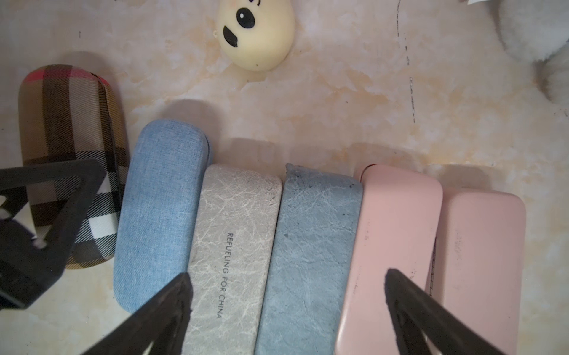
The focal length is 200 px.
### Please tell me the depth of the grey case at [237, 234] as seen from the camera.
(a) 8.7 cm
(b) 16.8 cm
(b)

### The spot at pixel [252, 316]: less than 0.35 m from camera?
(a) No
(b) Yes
(b)

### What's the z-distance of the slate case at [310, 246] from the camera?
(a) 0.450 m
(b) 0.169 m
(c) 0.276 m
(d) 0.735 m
(b)

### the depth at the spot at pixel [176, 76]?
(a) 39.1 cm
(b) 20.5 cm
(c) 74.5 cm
(b)

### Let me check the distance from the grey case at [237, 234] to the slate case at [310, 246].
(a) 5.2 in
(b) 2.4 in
(b)

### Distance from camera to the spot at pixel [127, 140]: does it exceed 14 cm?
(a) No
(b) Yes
(b)

